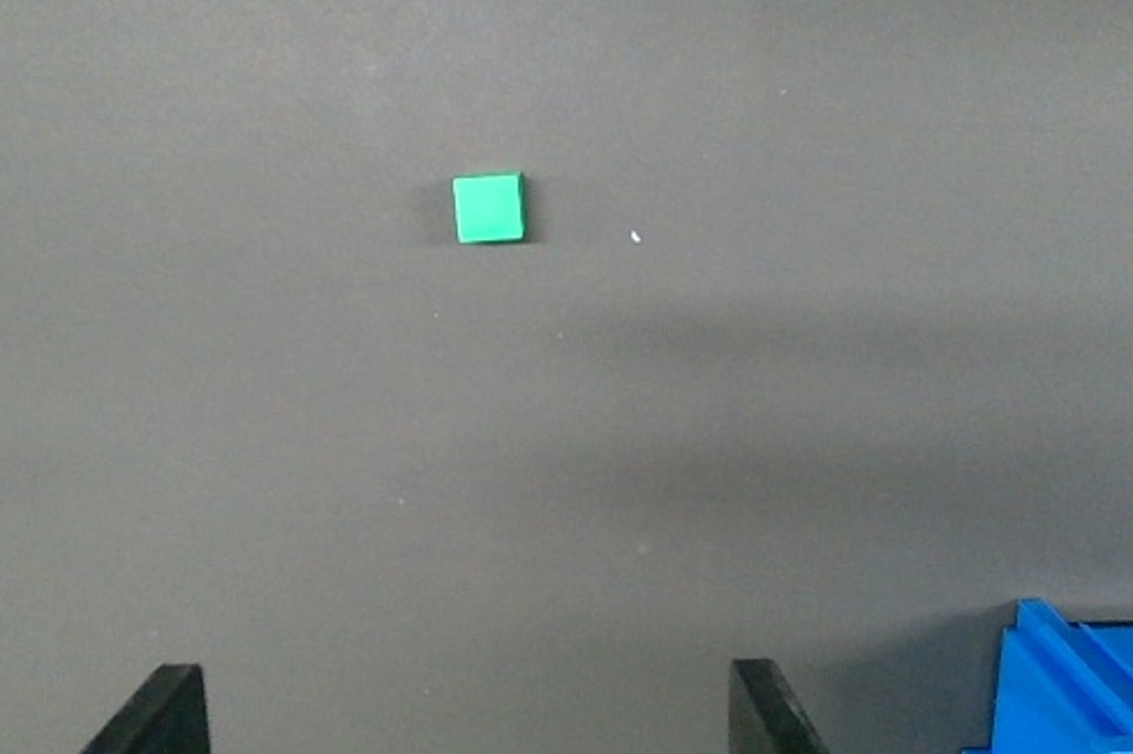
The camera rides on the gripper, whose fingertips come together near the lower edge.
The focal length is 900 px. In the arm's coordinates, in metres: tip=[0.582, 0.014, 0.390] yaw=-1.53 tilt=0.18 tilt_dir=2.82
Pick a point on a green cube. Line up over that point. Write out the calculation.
Green cube: pixel (486, 200)
Where the gripper would land: (550, 323)
Offset right in the picture ≈ -0.033 m
Offset up in the picture ≈ 0.075 m
Picture right, in the arm's axes = (cos(yaw), sin(yaw)) = (cos(-1.53), sin(-1.53)) = (0.041, -0.999)
Picture up, in the arm's axes = (-sin(yaw), cos(yaw)) = (0.999, 0.041)
Move = offset right × picture right + offset up × picture up = -0.033 × (0.041, -0.999) + 0.075 × (0.999, 0.041) = (0.074, 0.036) m
New position = tip + move = (0.582, 0.014) + (0.074, 0.036) = (0.656, 0.050) m
Distance to move = √(0.074² + 0.036²) = 0.082 m
Lined up before moving (within 0.02 m)? 0.082 ≥ 0.02, so no
